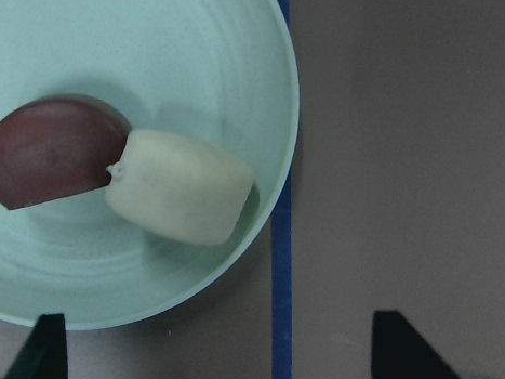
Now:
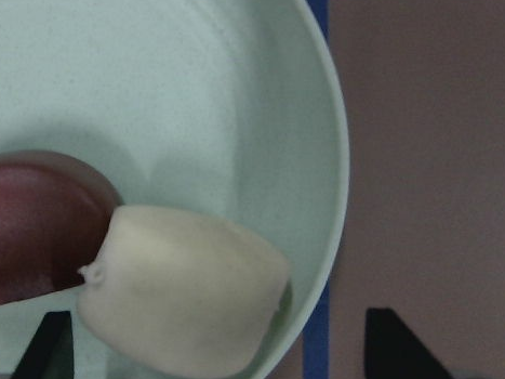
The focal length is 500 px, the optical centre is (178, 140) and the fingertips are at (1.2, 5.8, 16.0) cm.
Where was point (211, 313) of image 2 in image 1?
[196, 194]
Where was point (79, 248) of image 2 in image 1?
[106, 159]
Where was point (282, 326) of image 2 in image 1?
[252, 218]
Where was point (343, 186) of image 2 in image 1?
[294, 117]
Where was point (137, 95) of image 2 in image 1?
[146, 54]
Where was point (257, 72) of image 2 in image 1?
[235, 35]
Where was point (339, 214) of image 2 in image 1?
[291, 138]
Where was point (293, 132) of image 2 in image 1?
[261, 80]
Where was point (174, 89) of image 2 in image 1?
[173, 49]
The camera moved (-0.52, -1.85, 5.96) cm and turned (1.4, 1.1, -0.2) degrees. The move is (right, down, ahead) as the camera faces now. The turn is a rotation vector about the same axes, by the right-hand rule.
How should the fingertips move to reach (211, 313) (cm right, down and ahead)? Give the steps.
Match in image 1: (196, 194)
Lens distortion: small
With the camera's turn undone = (196, 194) rotated by (-1.4, -1.1, 0.2) degrees = (186, 206)
Shift in y = 206 - 313 = -107 px
Pixels from centre = 206 - 140 = 66 px
Depth = (focal length × move down - pixels from centre × move ahead) / shift = (500 × (-1.85) - 66 × 5.96) / (-107) = (-925 - 393.36) / (-107) = -1318.36 / (-107) = 12.3 cm
Right of the camera = (x - centre x) × depth / focal length = (211 - 178) × 12.3 / 500 = 0.8 cm
Down from the camera = (y - centre y) × depth / focal length = (313 - 140) × 12.3 / 500 = 4.3 cm
From the fingertips = (right, down, depth) - fingertips = (0.8, 4.3, 12.3) - (1.2, 5.8, 16.0) = (-0.4, -1.5, -3.7) cm
Would the fingertips close on that exact spot? no
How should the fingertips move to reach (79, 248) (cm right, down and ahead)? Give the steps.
Match in image 1: (106, 159)
Lens distortion: small
With the camera's turn undone = (106, 159) rotated by (-1.4, -1.1, 0.2) degrees = (96, 171)
Shift in y = 171 - 248 = -77 px
Pixels from centre = 171 - 140 = 31 px
Depth = (focal length × move down - pixels from centre × move ahead) / shift = (500 × (-1.85) - 31 × 5.96) / (-77) = (-925 - 184.76) / (-77) = -1109.76 / (-77) = 14.4 cm
Right of the camera = (x - centre x) × depth / focal length = (79 - 178) × 14.4 / 500 = -2.9 cm
Down from the camera = (y - centre y) × depth / focal length = (248 - 140) × 14.4 / 500 = 3.1 cm
From the fingertips = (right, down, depth) - fingertips = (-2.9, 3.1, 14.4) - (1.2, 5.8, 16.0) = (-4.1, -2.7, -1.6) cm
Would the fingertips close on that exact spot? no
